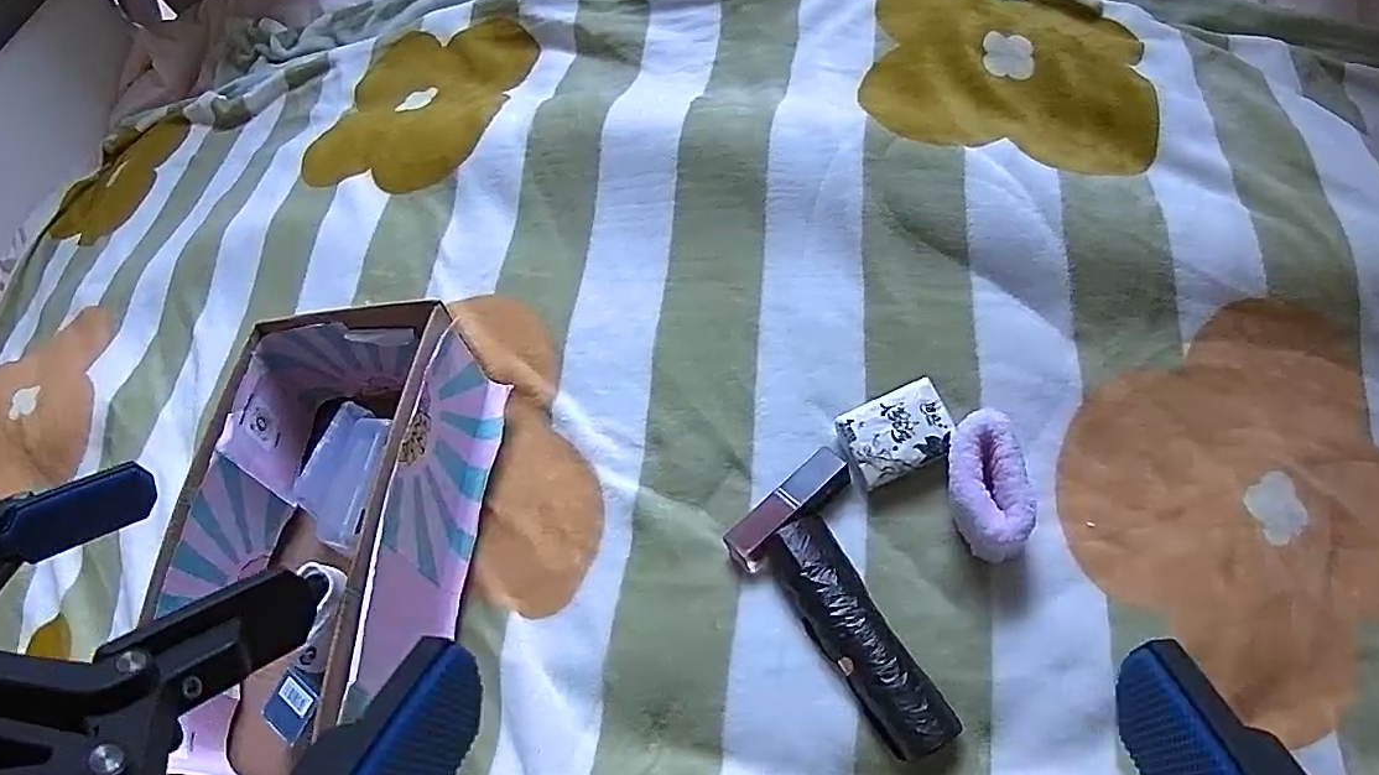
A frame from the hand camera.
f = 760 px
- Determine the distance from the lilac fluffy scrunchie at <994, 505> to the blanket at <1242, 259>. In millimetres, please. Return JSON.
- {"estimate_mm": 250}
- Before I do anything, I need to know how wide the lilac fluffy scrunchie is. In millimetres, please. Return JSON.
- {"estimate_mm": 44}
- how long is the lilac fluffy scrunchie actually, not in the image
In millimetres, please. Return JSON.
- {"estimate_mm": 80}
